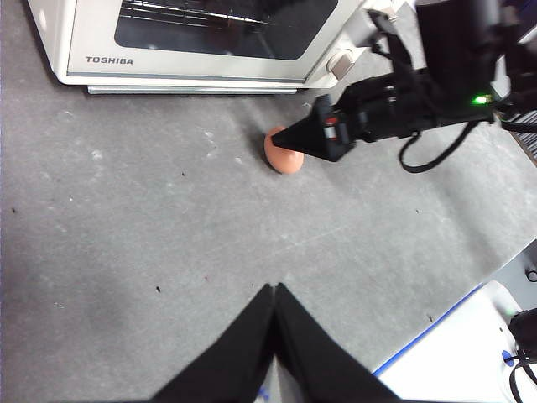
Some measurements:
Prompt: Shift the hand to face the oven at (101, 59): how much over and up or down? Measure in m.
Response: left 0.153, up 0.071

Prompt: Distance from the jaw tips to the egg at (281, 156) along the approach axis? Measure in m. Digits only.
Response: 0.322

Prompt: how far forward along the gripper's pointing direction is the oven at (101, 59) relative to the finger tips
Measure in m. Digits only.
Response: 0.254

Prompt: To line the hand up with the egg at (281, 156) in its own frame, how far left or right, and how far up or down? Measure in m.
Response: right 0.007, down 0.033

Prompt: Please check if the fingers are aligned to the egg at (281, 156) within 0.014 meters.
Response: No.

